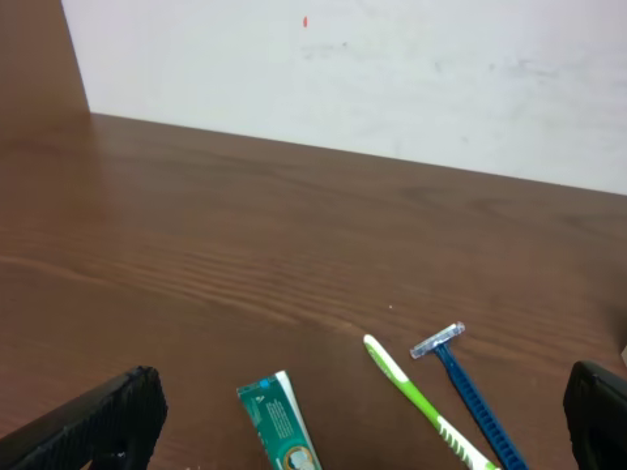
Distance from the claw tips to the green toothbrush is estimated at one hundred eighty-seven millimetres.
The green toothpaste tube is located one hundred eighty-nine millimetres from the end effector's fingertips.
